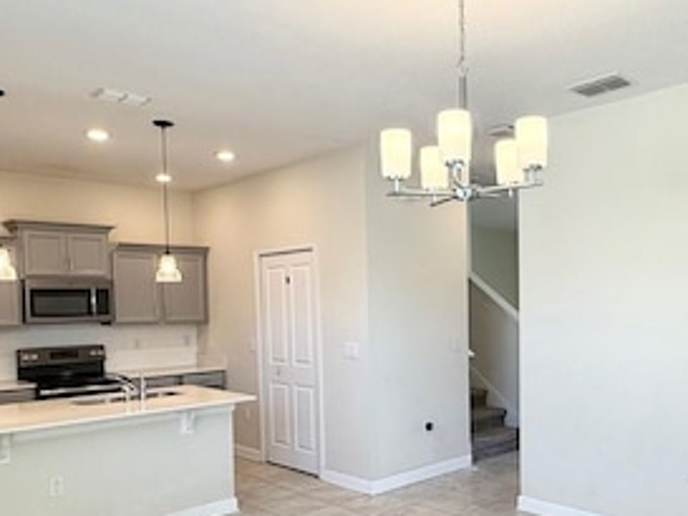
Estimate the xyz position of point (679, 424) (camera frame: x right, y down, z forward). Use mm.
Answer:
(2092, 1041, 3685)

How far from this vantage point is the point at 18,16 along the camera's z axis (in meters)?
3.23

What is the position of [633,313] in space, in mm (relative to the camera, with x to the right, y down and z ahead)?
(1892, 374, 3957)

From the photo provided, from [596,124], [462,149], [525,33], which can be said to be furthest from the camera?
[596,124]

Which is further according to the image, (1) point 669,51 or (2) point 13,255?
(2) point 13,255

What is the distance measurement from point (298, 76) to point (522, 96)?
141 centimetres

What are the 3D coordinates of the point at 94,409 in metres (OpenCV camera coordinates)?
(-1.64, 1.06, 4.50)

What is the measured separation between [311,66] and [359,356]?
2506mm

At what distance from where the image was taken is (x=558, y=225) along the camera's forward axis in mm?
4425

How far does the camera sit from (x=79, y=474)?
4249 millimetres

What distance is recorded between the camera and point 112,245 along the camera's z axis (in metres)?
6.82

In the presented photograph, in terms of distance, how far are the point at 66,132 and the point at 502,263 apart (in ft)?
23.4

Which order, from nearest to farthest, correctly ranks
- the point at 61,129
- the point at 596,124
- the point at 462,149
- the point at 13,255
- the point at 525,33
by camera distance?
the point at 462,149 < the point at 525,33 < the point at 596,124 < the point at 61,129 < the point at 13,255

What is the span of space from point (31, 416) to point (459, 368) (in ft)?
11.4

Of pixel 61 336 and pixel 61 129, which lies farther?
pixel 61 336

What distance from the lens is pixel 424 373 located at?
5630 millimetres

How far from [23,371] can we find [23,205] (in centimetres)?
157

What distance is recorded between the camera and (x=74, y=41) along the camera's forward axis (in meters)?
3.49

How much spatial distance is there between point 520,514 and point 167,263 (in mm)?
3160

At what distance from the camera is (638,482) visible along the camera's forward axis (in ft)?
12.7

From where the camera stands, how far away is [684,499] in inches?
143

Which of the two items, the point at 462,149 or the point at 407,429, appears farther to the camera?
the point at 407,429

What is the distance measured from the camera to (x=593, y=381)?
4155 millimetres
